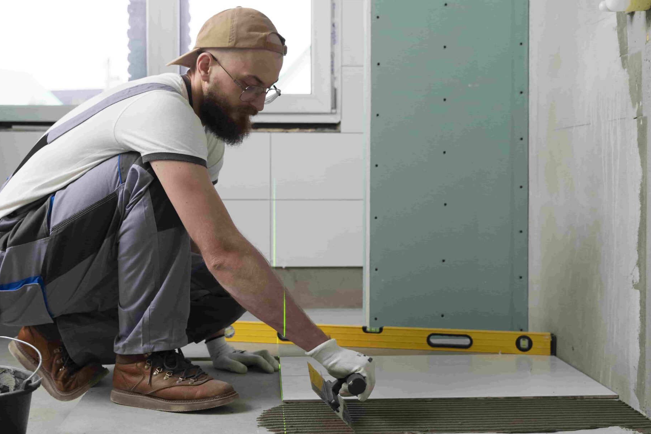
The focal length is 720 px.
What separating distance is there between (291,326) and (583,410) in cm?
66

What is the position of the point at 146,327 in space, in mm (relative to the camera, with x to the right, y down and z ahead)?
(-380, 234, 1535)

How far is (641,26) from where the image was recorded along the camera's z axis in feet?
4.99

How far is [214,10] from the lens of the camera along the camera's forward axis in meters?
3.21

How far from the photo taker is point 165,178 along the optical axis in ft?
4.73

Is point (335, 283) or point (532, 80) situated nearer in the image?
point (532, 80)

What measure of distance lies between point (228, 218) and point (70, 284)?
42 cm

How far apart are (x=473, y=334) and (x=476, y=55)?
0.85 meters

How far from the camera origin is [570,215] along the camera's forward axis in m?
1.94

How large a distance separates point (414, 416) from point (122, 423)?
23.4 inches

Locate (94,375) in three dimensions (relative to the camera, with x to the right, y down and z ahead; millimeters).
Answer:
(-547, 376, 1710)

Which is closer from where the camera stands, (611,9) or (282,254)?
(611,9)

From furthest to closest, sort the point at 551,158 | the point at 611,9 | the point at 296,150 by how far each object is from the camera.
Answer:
the point at 296,150, the point at 551,158, the point at 611,9

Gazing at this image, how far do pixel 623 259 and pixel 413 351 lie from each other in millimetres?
762

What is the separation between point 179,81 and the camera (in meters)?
1.68

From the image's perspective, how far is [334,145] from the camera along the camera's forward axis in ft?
10.1

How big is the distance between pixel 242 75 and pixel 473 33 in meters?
0.87

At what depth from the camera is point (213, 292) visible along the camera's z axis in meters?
1.81

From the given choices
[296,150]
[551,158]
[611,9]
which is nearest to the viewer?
[611,9]

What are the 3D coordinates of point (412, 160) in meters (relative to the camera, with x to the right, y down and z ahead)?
(0.27, -0.17, 2.20)

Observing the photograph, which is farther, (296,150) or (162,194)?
(296,150)

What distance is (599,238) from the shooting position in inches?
69.1

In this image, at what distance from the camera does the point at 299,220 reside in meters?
3.08
